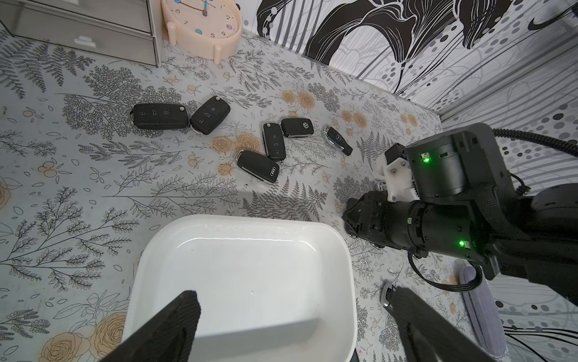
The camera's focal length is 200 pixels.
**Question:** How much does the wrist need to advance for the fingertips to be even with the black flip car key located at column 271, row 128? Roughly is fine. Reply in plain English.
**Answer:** Approximately 29 centimetres.

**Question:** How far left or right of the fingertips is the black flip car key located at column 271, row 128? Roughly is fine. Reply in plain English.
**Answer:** 3 centimetres to the left, roughly.

